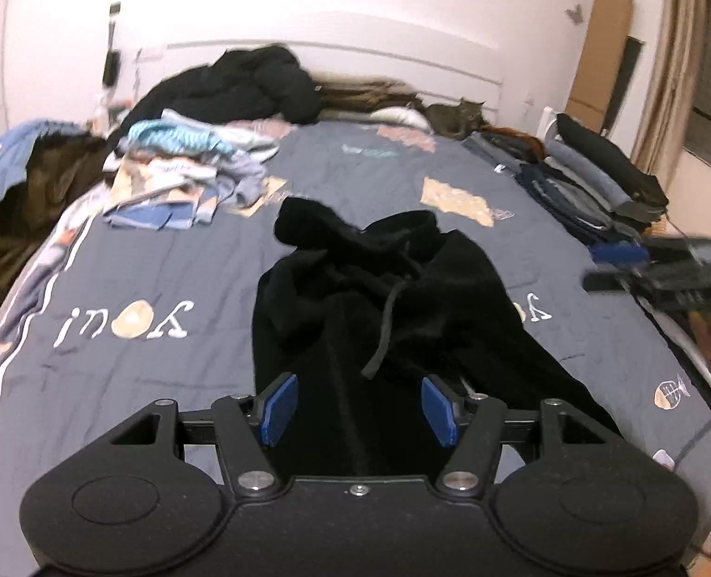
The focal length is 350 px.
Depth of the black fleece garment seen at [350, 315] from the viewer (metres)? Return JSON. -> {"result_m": 0.435}
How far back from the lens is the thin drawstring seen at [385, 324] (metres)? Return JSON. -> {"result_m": 0.425}
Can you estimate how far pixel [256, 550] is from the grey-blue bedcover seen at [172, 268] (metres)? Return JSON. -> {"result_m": 0.508}
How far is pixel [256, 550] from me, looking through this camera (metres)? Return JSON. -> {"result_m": 0.043}
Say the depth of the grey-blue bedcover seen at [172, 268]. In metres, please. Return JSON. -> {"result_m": 0.475}
